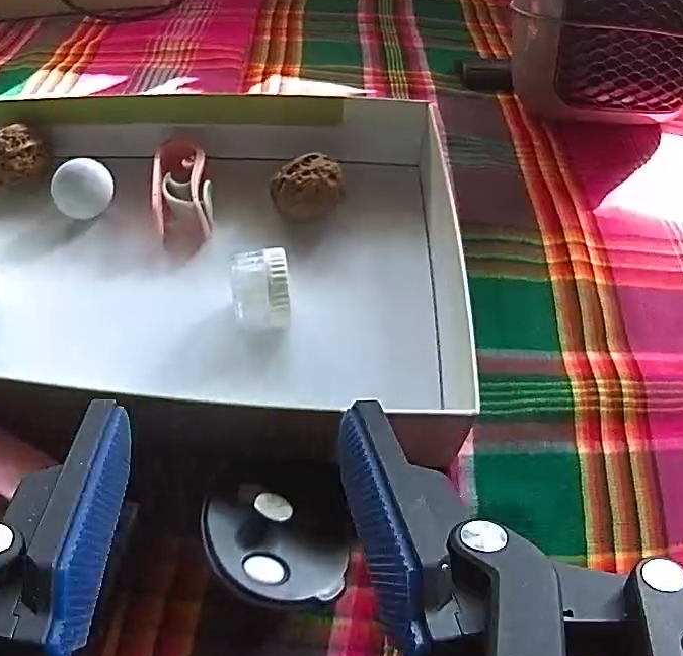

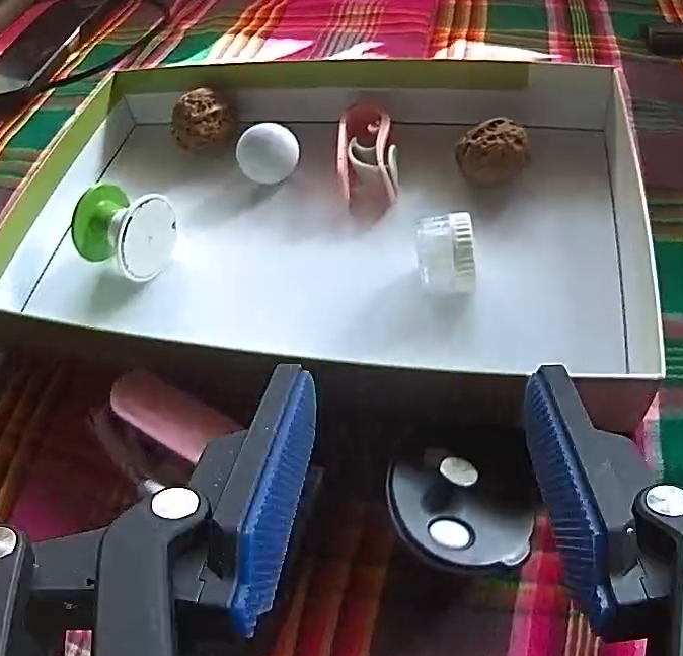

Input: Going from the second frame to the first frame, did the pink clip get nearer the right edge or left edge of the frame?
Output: left edge
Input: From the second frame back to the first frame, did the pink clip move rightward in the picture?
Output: no
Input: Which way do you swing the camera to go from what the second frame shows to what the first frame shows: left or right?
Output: right
